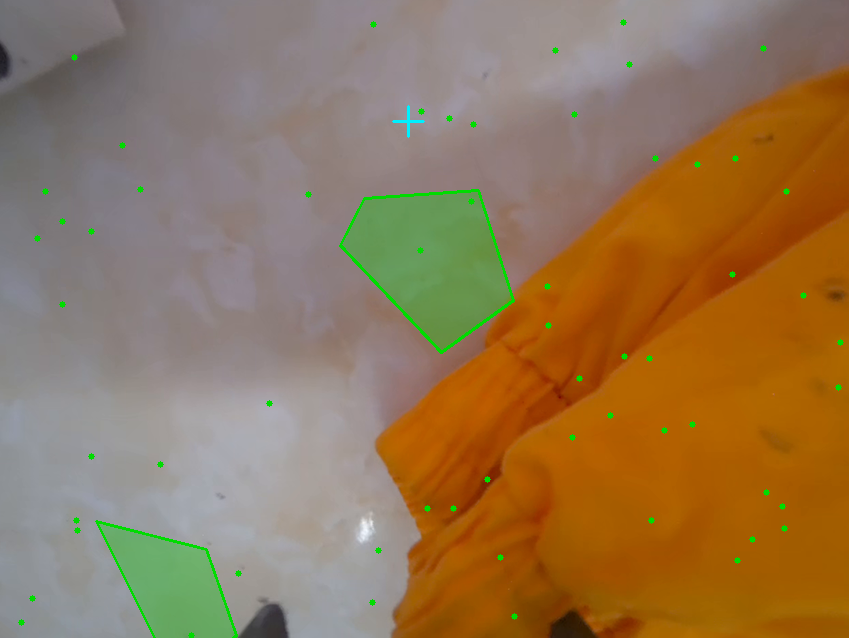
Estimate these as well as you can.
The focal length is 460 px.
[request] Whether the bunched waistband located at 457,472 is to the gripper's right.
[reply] yep
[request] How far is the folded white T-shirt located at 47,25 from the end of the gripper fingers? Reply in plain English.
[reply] Measured at the fingertips, my distance to the folded white T-shirt located at 47,25 is 151 millimetres.
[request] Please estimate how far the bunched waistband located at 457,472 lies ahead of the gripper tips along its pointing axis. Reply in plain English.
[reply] Moving straight along its axis, the tool tip reaches the level of the bunched waistband located at 457,472 after 29 millimetres.
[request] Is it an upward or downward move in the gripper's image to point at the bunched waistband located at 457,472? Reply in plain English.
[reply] In the wrist camera frame, the gripper points at the bunched waistband located at 457,472 by going up.
